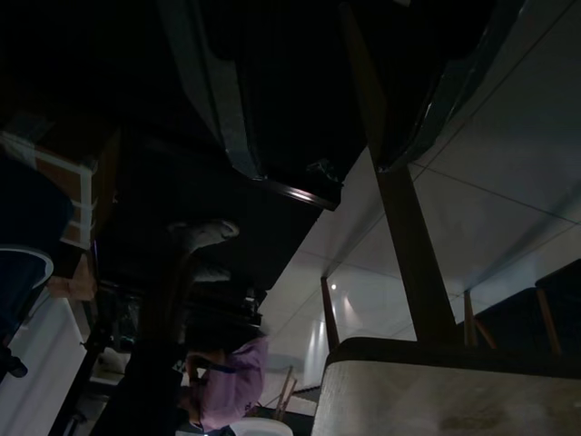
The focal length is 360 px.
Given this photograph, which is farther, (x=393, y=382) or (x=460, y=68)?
(x=393, y=382)

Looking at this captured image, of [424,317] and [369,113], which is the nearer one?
[424,317]

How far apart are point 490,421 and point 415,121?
369 millimetres

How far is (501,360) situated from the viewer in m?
0.27

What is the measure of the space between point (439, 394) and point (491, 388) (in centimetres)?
4.1

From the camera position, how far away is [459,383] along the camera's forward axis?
285mm

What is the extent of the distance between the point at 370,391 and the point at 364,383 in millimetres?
19

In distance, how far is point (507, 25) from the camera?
6.9 centimetres

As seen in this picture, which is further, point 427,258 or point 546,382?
point 427,258

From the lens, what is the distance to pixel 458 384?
28.7 centimetres

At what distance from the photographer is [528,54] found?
83.6 cm

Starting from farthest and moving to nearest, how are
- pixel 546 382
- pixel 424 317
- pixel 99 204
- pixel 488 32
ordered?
pixel 99 204 → pixel 424 317 → pixel 546 382 → pixel 488 32

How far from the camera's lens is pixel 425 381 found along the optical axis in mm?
287

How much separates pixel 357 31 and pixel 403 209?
0.48 m

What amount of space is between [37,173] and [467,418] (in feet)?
2.97

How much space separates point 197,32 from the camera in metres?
0.06

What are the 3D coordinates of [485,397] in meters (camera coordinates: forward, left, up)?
(0.300, -0.163, -0.145)

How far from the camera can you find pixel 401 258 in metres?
0.48

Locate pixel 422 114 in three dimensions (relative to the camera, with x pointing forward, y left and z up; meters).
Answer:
(0.079, -0.029, 0.024)

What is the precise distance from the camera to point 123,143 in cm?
102.3

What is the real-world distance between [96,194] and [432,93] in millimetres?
947

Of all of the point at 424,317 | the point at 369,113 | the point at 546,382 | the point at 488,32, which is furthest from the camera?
the point at 369,113

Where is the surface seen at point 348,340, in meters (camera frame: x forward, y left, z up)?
(0.291, -0.047, -0.093)
